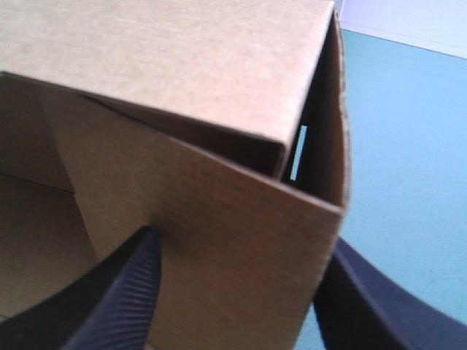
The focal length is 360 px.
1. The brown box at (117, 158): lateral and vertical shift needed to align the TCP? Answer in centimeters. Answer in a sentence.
You'd go 3.7 cm left and 3.3 cm up.
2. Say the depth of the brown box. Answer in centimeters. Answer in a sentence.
It's 11.3 cm away.
